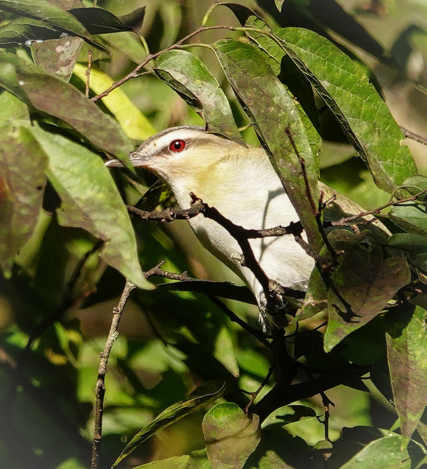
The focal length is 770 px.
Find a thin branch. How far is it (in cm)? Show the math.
Pixel: (232, 230)
Edges: (127, 206), (305, 247)
Size in the image = √((305 - 127)² + (247 - 206)²) = 183 px
Real size ≈ 4.8 cm
Depth = focal length · real size / size in the image = 770 · 4.8 / 183 = 20.2 cm
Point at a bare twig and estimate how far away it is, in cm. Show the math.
Pixel: (154, 56)
Edges: (90, 99), (232, 27)
Size in the image = √((232 - 90)² + (99 - 27)²) = 159 px
Real size ≈ 4.8 cm
Depth = focal length · real size / size in the image = 770 · 4.8 / 159 = 23.2 cm
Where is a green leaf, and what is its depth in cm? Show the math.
Pixel: (274, 126)
Edges: (235, 41), (319, 249)
Size in the image = √((319 - 235)² + (249 - 41)²) = 224 px
Real size ≈ 5.7 cm
Depth = focal length · real size / size in the image = 770 · 5.7 / 224 = 19.6 cm
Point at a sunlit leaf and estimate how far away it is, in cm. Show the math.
Pixel: (352, 105)
Edges: (295, 27), (405, 178)
Size in the image = √((405 - 295)² + (178 - 27)²) = 187 px
Real size ≈ 5.4 cm
Depth = focal length · real size / size in the image = 770 · 5.4 / 187 = 22.2 cm
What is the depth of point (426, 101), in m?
0.315
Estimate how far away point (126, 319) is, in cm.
30.4
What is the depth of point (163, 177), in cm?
29.5
